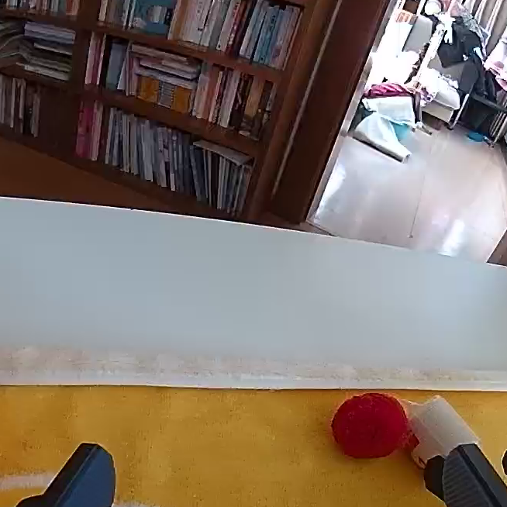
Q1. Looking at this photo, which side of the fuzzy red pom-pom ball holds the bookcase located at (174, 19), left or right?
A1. left

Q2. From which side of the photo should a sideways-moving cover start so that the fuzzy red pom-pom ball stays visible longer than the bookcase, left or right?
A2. left

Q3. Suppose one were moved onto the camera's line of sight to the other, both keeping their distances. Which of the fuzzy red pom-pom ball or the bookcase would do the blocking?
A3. the fuzzy red pom-pom ball

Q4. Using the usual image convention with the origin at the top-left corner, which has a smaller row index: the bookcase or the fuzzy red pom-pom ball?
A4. the bookcase

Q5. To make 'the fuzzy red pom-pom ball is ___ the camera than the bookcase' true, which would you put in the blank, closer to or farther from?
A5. closer to

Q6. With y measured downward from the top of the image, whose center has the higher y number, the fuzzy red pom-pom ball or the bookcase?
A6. the fuzzy red pom-pom ball

